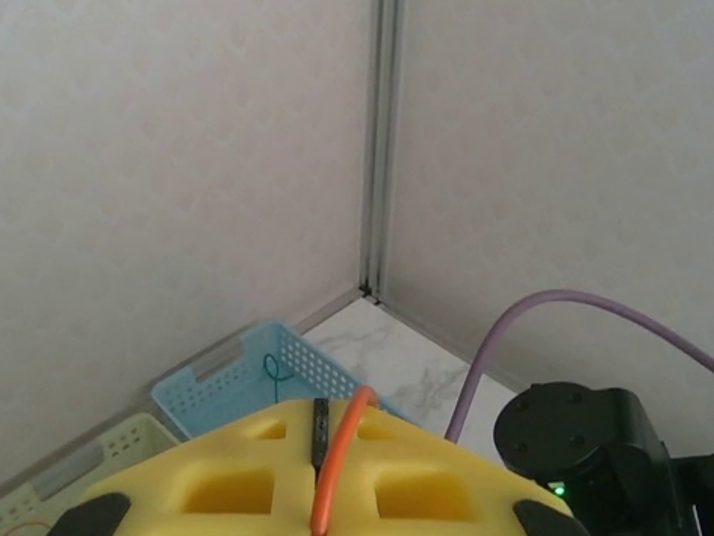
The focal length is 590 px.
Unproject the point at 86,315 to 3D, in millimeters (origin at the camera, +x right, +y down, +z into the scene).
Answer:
(-311, 55, 660)

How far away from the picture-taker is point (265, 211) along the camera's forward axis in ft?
2.670

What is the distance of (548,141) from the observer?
746 mm

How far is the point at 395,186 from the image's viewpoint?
3.157ft

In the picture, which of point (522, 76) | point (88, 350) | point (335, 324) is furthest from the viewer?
point (335, 324)

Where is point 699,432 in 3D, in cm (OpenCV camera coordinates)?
(43.4, 20.8, 78.0)

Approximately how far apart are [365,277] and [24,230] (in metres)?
0.624

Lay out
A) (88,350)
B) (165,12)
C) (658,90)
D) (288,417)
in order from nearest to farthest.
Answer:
(288,417), (165,12), (658,90), (88,350)

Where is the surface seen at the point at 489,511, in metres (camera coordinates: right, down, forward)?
(0.014, 0.026, 0.064)

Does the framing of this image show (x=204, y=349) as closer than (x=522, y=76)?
No

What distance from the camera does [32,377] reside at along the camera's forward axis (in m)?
0.640

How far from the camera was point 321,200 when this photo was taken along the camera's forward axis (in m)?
0.898

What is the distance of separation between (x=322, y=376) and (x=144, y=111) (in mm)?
417

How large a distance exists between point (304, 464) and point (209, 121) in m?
0.648

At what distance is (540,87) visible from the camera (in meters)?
0.723

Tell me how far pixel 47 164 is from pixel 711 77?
65.6 cm

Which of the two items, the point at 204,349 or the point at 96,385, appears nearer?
the point at 96,385

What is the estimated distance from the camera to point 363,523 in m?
0.061

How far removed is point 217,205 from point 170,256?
0.286 feet

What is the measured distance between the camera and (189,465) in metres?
0.070

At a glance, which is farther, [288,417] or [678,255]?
[678,255]

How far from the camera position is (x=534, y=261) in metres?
0.839

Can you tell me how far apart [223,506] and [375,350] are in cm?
86.4
